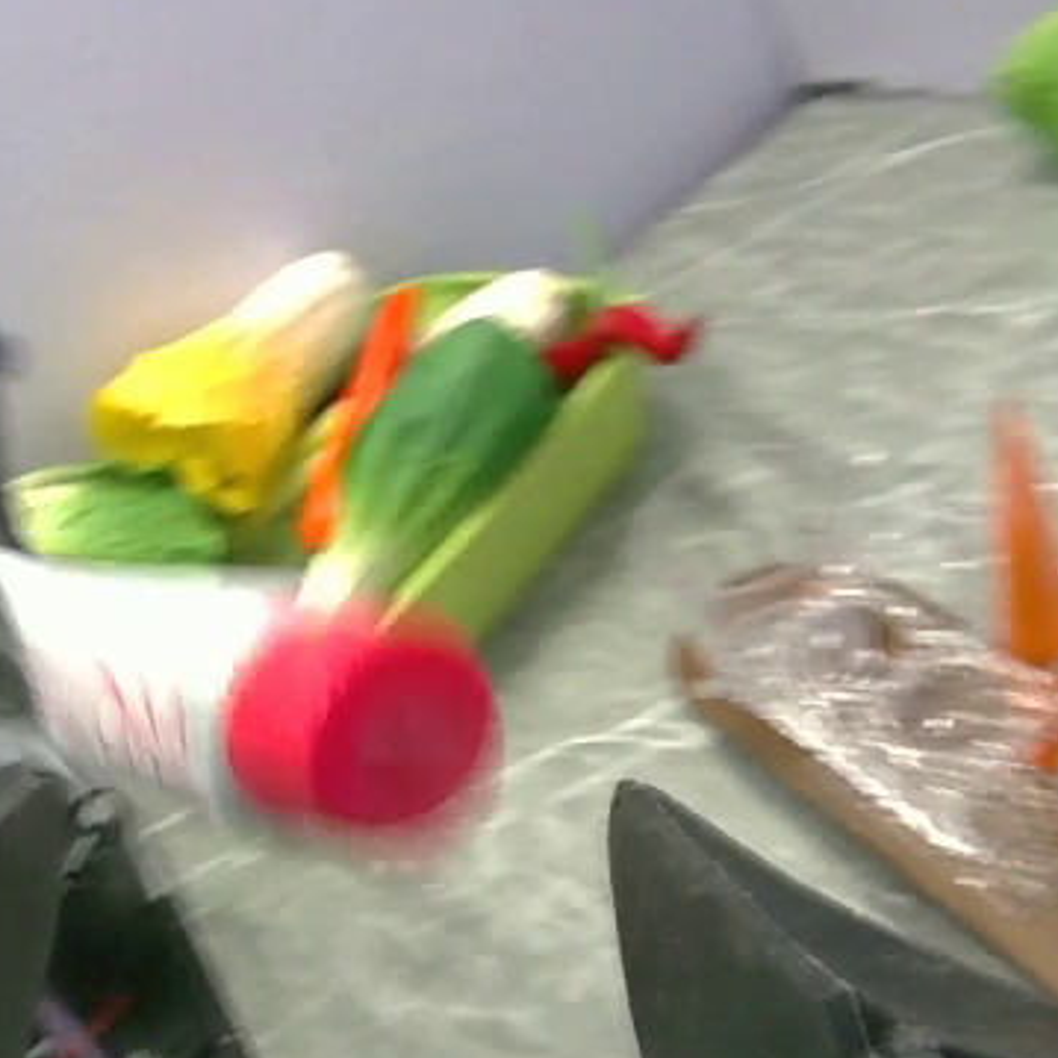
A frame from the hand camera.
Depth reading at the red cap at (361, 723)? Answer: 5.0 in.
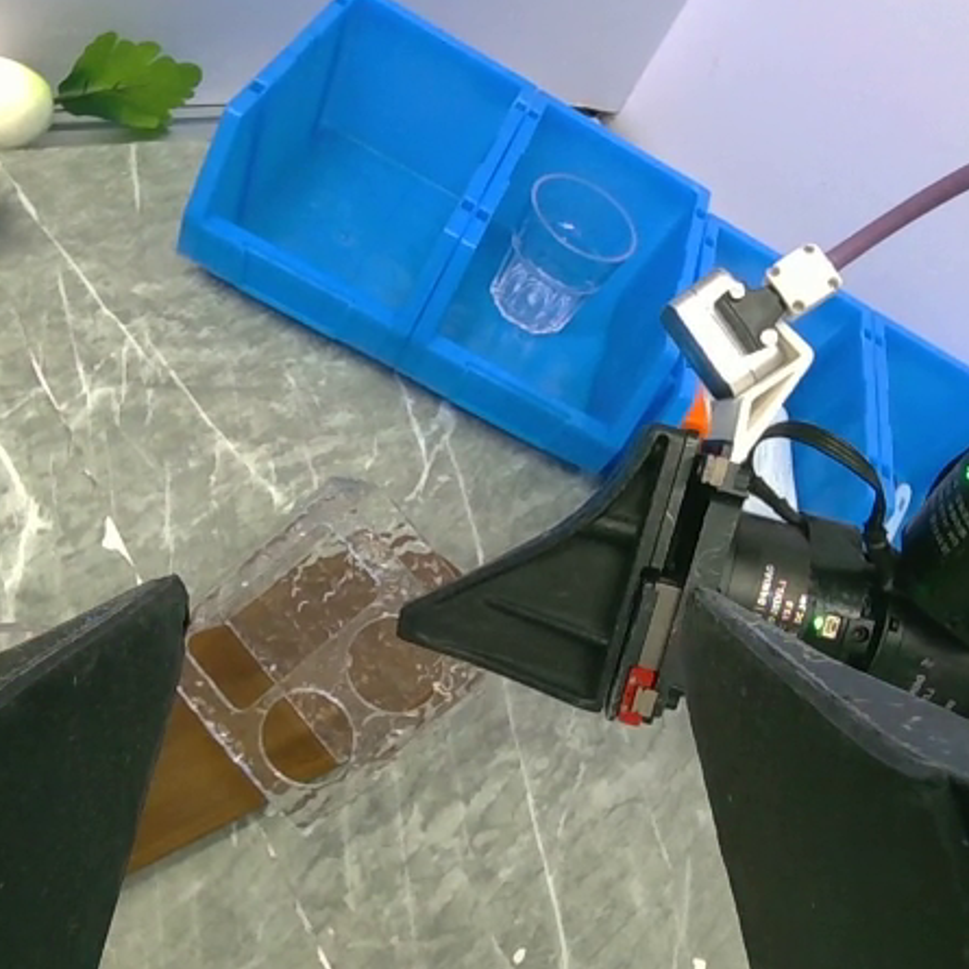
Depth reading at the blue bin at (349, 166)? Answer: 26.2 in.
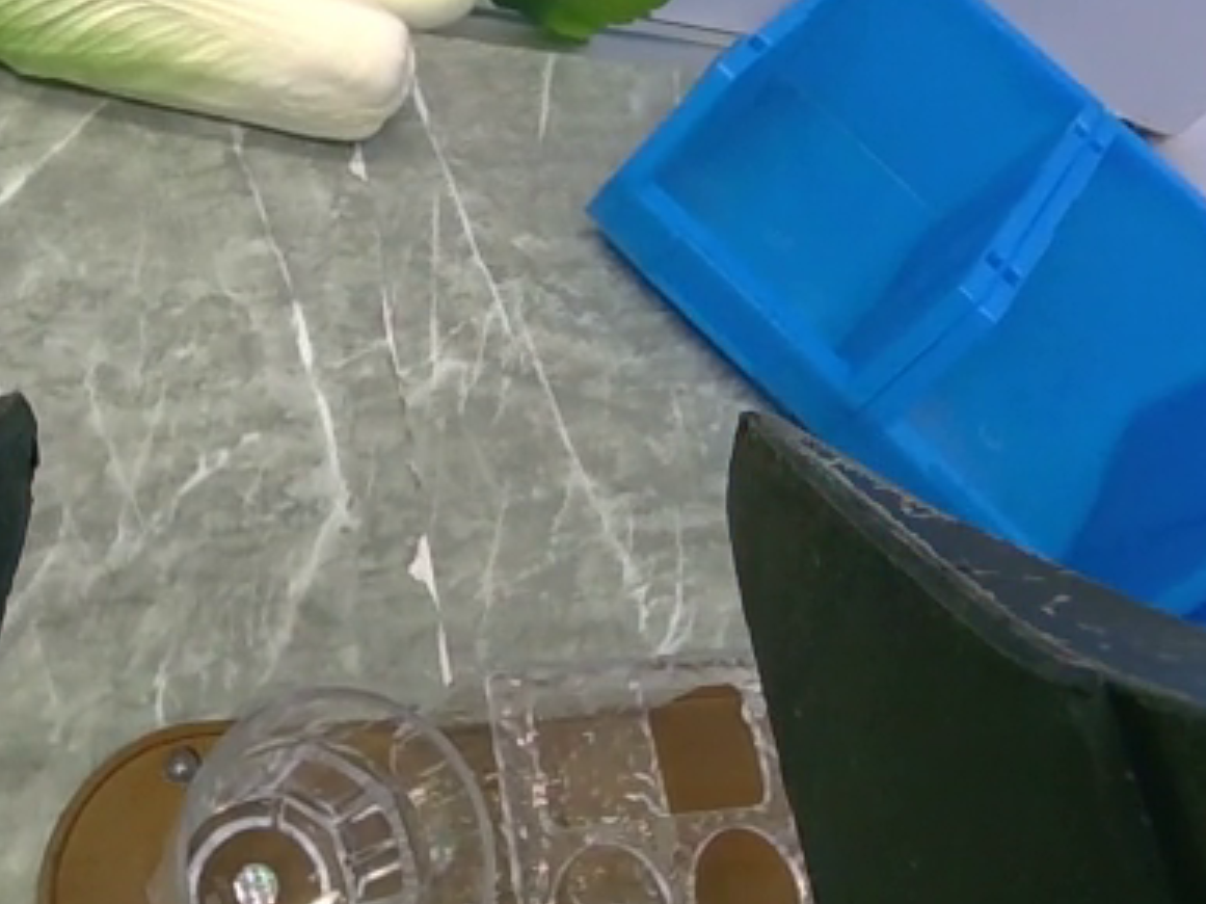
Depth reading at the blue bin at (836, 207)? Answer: 27.1 in.
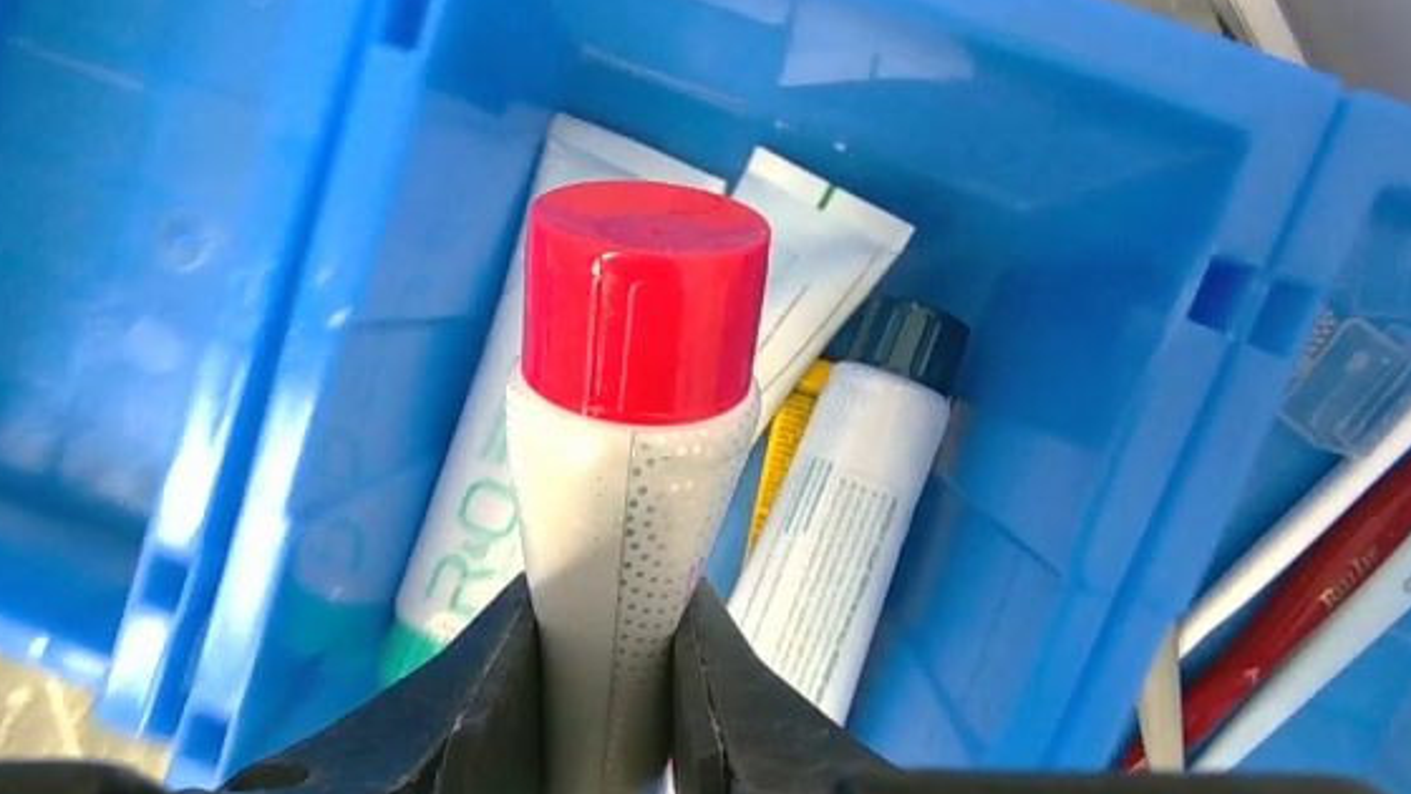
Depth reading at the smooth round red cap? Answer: 3.6 in.
